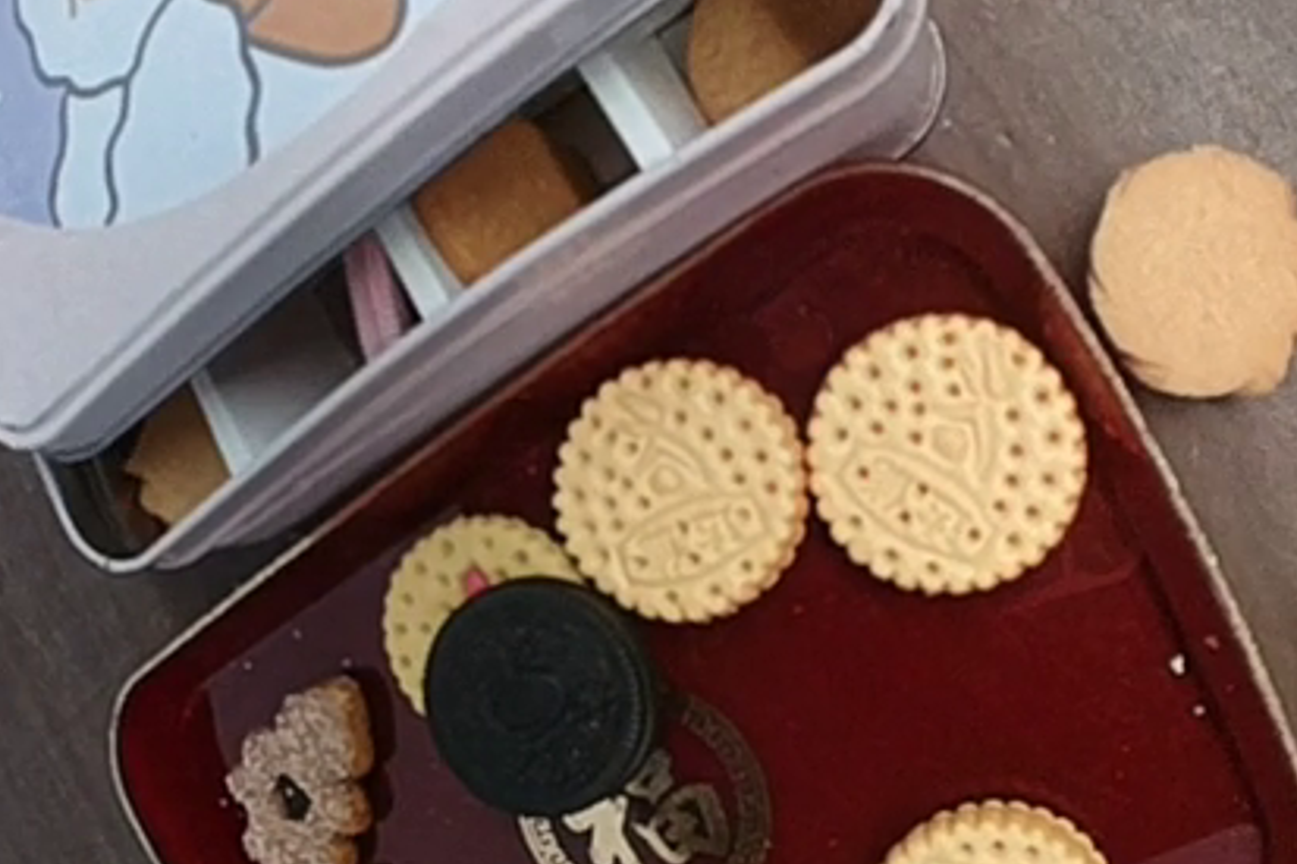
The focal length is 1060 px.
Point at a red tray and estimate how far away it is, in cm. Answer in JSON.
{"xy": [1097, 689], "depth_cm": 16.8}
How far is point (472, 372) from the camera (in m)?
0.180
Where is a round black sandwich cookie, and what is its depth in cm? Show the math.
Position in the image: (538, 683)
Endpoints: (487, 590), (593, 801)
Apparent size = √((593 - 487)² + (801 - 590)²) = 236 px
Real size ≈ 4.4 cm
Depth = focal length × real size / apparent size = 1060 × 4.4 / 236 = 19.8 cm
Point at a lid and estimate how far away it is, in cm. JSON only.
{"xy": [189, 17], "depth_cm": 14.8}
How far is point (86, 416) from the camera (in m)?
0.170
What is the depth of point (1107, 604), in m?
0.166
